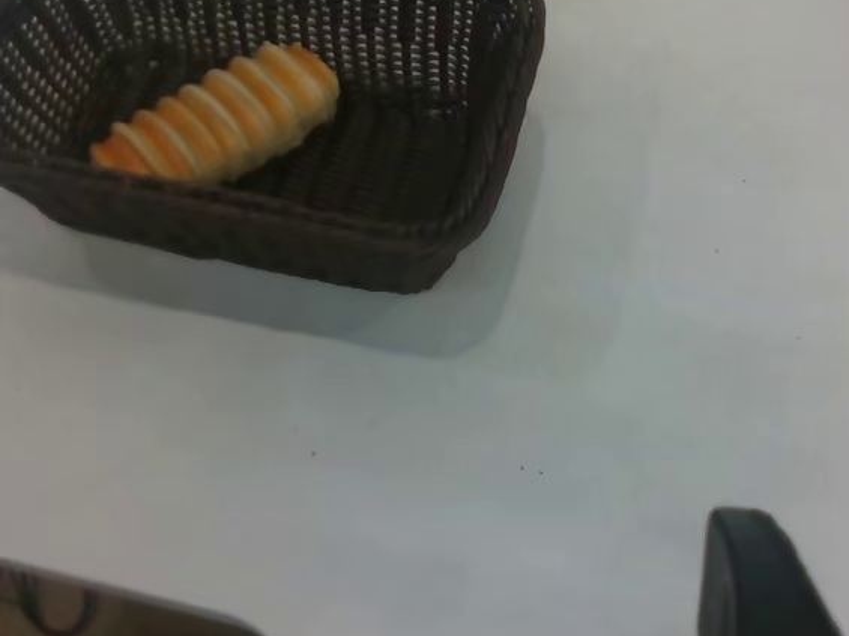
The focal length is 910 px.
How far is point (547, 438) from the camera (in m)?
0.469
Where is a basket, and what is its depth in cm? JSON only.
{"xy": [502, 115], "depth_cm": 45.9}
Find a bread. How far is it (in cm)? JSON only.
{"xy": [218, 112], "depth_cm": 49.4}
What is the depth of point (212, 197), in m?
0.423
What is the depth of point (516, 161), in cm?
56.4
